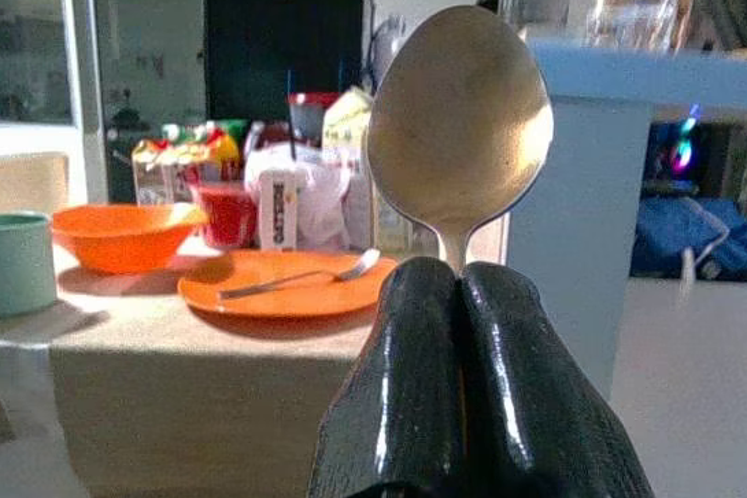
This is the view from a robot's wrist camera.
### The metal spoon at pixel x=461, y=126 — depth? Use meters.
0.133 meters.

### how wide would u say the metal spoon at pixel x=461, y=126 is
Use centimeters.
4.6 centimeters.

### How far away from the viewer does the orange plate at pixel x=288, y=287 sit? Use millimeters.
570 millimeters.

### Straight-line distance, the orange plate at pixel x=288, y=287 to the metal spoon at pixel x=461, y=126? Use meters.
0.464 meters.

